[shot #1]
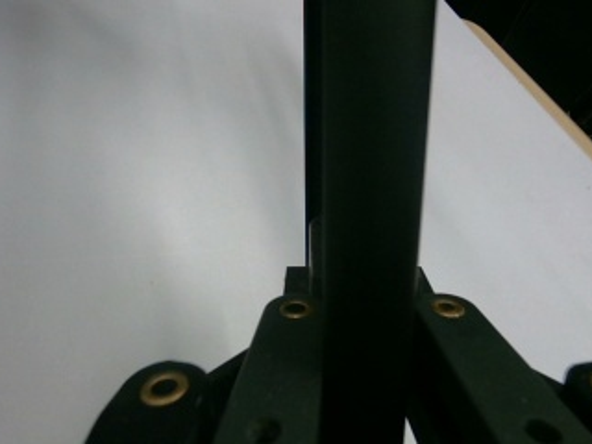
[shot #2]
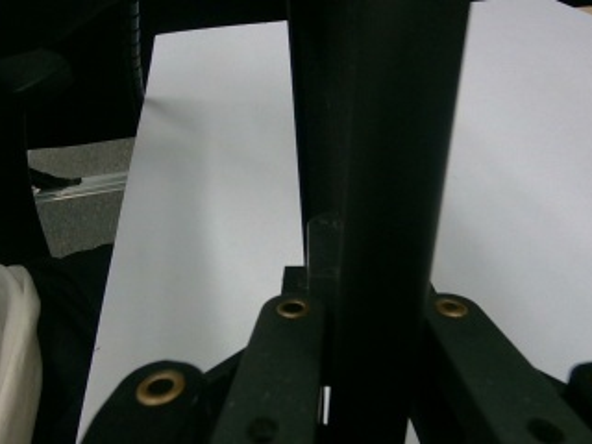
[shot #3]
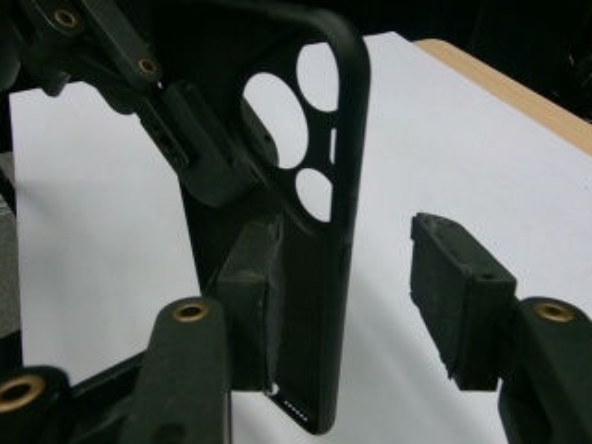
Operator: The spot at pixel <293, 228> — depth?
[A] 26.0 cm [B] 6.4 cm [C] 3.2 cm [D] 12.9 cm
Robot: [D] 12.9 cm
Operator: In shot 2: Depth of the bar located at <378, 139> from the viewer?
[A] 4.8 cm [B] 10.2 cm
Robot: [A] 4.8 cm
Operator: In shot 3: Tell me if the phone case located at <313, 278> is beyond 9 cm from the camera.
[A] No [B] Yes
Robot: [B] Yes
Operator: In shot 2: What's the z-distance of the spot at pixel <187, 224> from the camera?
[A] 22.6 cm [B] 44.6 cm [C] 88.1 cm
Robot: [A] 22.6 cm
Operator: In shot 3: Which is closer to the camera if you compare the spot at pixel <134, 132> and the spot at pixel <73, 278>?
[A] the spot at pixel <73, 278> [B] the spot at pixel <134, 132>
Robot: [A] the spot at pixel <73, 278>
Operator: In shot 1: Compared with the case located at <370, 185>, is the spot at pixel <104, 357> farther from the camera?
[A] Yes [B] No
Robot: [A] Yes
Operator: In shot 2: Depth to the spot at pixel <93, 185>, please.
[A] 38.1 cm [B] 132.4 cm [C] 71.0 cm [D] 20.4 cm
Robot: [B] 132.4 cm
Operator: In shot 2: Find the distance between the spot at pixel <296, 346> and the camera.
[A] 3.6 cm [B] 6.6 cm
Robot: [B] 6.6 cm
